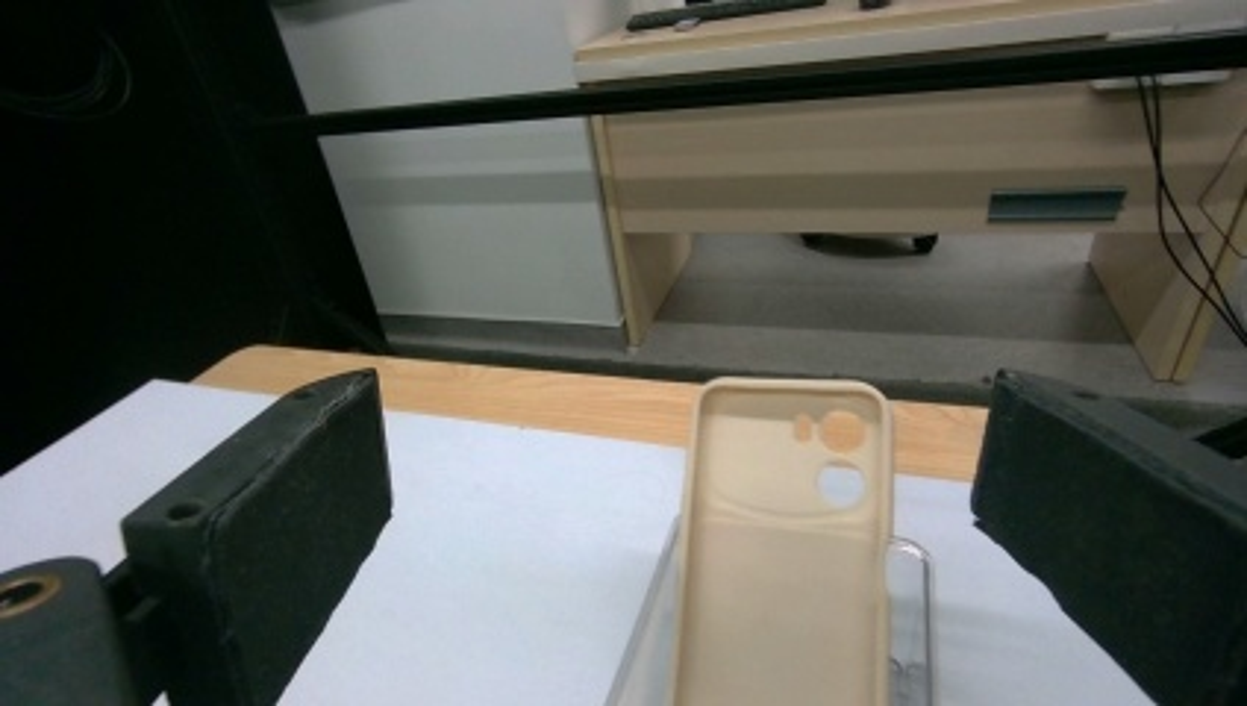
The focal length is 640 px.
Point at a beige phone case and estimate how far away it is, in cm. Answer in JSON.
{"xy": [786, 522], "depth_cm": 25.6}
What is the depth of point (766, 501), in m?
0.261
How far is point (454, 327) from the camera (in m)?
1.873
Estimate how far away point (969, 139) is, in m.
1.169
